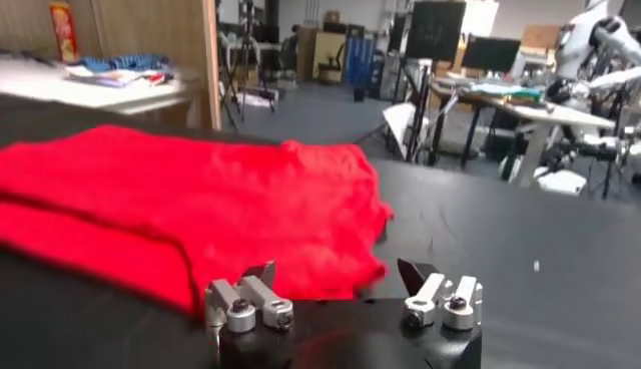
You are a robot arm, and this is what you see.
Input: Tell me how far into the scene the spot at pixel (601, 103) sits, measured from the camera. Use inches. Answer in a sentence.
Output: Looking through the camera, the spot at pixel (601, 103) is about 83 in away.
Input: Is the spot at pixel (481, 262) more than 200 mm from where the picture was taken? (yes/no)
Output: Yes.
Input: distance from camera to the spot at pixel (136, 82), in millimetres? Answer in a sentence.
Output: The spot at pixel (136, 82) has a depth from the camera of 980 mm.
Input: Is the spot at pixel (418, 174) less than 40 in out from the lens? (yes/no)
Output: Yes.
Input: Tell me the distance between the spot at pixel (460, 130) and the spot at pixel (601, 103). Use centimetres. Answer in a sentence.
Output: As the crow flies, the spot at pixel (460, 130) to the spot at pixel (601, 103) is 192 cm.
